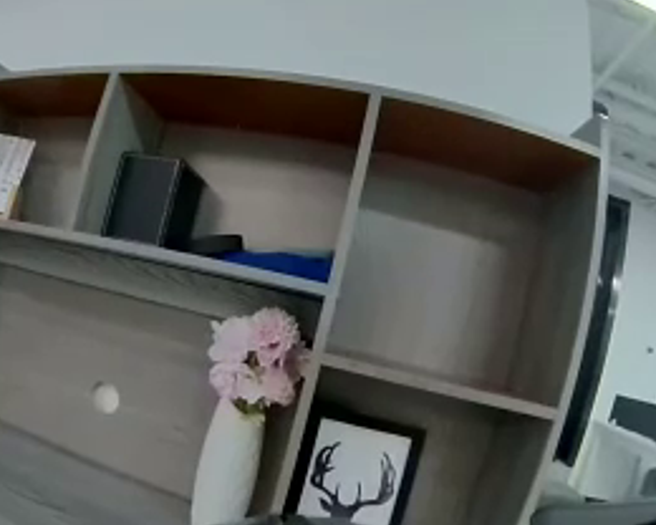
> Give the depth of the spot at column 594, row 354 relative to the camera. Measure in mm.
2878mm
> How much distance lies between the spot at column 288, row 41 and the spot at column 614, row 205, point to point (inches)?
142.1in
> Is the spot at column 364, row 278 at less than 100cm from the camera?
Yes
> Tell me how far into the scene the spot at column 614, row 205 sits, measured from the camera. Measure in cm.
308.6cm
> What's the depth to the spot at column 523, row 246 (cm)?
48.6cm
